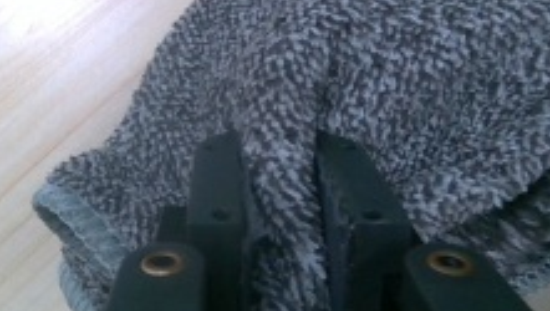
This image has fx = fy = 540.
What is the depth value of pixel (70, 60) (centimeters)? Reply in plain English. 19.5 centimeters from the camera.
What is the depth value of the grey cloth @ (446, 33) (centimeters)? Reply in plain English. 10.7 centimeters from the camera.
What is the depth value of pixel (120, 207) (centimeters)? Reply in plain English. 10.1 centimeters from the camera.
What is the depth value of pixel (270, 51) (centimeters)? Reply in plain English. 11.1 centimeters from the camera.
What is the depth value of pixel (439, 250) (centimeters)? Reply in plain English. 7.5 centimeters from the camera.
